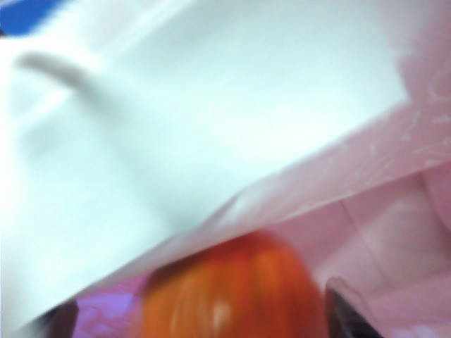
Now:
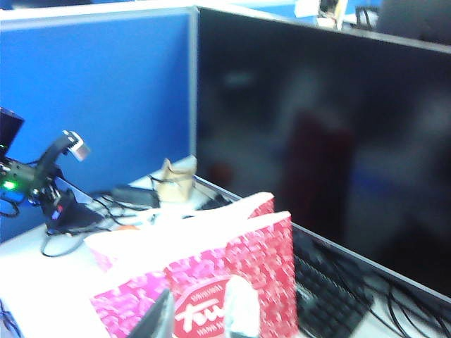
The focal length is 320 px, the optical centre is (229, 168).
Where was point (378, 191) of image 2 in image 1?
out of view
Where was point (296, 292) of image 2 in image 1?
out of view
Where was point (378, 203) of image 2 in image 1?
out of view
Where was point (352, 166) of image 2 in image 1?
out of view
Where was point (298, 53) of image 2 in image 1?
out of view
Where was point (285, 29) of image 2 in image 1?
out of view
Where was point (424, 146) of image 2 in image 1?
out of view
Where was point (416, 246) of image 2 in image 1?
out of view
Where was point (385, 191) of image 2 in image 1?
out of view
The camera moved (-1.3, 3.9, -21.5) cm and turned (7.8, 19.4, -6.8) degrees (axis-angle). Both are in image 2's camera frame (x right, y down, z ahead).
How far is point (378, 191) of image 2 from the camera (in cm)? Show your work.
In image 1: out of view, so can't triangulate
Depth by eye ≈ 48.1 cm
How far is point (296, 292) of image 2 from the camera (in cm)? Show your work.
In image 1: out of view, so can't triangulate
Depth by eye ≈ 61.4 cm
